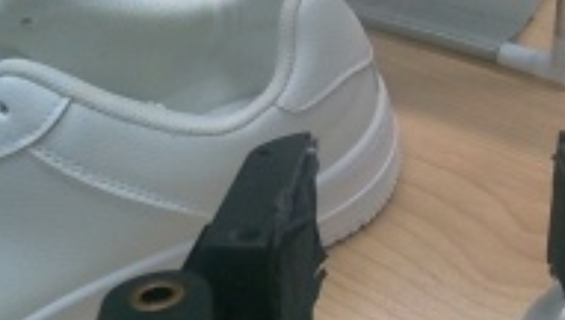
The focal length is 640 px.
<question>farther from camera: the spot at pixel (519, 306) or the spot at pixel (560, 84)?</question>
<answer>the spot at pixel (560, 84)</answer>
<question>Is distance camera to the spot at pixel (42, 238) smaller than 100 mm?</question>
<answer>no</answer>
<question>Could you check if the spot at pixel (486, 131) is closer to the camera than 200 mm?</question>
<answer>no</answer>
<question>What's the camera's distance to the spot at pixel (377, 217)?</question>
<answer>approximately 252 mm</answer>
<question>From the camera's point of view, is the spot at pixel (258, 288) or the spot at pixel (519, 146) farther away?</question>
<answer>the spot at pixel (519, 146)</answer>
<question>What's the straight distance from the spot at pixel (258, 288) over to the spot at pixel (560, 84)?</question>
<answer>approximately 238 mm</answer>
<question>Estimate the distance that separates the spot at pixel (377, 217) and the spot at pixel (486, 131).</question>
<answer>approximately 62 mm</answer>
